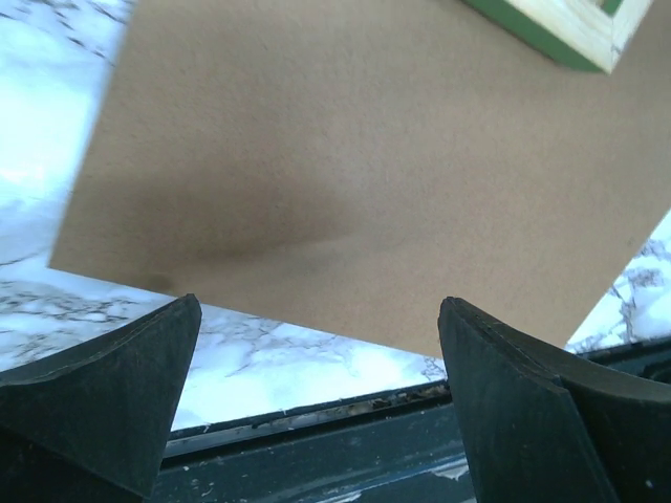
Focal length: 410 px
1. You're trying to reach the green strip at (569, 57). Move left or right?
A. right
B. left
A
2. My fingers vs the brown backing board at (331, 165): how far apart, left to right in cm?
0.4 cm right
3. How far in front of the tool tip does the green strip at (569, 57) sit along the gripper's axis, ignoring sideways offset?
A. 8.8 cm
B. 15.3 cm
A
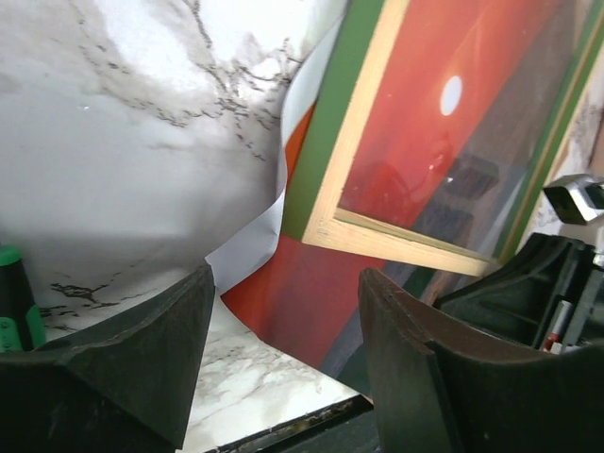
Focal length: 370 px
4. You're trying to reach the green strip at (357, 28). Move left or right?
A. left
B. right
B
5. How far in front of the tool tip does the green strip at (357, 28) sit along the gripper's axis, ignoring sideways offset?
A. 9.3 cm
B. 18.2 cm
A
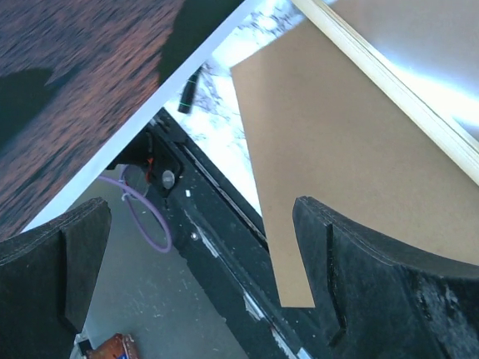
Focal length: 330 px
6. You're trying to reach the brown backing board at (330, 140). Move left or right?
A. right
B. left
A
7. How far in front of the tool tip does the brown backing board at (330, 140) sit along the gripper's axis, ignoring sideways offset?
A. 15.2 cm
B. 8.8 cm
A
